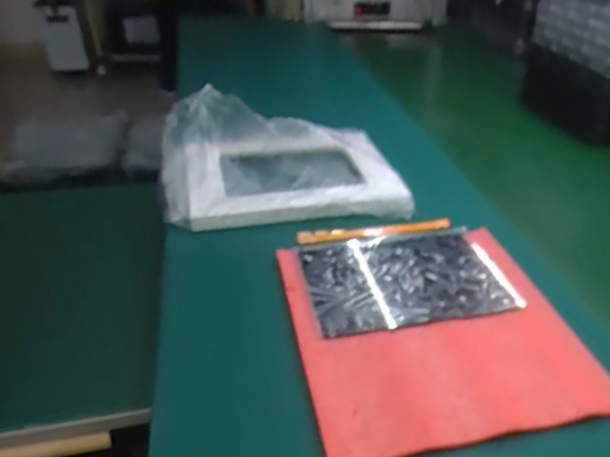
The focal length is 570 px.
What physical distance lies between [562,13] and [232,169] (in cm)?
93.4

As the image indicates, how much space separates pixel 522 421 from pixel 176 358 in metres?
0.643

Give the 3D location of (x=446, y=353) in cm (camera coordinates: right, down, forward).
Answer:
(14.4, 12.8, 56.1)

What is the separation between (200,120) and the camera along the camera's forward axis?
4.841 feet

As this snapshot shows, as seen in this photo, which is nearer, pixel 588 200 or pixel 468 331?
pixel 468 331

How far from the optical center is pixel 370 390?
0.523 meters

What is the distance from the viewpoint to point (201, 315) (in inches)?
37.47

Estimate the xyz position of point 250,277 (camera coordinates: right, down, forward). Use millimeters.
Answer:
(-83, 76, 880)

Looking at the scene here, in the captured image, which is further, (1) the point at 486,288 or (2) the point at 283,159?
(2) the point at 283,159

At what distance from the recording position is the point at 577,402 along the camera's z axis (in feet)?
1.595

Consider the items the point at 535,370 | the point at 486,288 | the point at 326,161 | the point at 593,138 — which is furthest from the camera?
the point at 593,138

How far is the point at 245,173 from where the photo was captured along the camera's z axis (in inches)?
43.09

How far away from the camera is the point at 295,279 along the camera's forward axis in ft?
2.320

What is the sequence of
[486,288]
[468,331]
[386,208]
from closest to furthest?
[468,331], [486,288], [386,208]

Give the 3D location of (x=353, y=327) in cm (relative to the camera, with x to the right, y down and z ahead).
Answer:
(5.2, 10.7, 60.4)

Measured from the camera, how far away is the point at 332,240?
0.813 meters

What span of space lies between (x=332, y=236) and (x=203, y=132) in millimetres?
784

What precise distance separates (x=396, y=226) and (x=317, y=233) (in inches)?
4.62

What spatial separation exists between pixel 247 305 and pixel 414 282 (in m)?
0.306

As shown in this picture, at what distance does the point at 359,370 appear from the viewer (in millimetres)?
545

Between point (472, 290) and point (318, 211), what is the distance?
0.328 m

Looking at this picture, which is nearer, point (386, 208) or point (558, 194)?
point (386, 208)

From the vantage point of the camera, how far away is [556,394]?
49.5 centimetres
